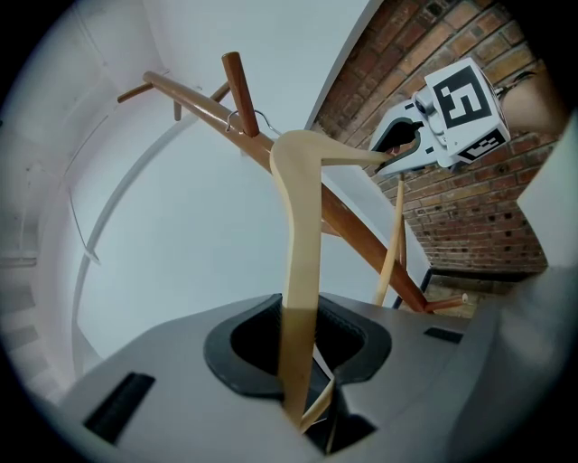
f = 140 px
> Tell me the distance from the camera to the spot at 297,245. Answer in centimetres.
10.1
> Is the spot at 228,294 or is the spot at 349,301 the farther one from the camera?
spot at 228,294
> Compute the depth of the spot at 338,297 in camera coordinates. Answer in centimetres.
9.9
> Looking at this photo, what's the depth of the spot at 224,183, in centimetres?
66.0
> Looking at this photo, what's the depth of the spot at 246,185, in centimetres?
68.6
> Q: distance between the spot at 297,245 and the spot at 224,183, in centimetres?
71.2
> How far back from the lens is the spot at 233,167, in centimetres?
67.6
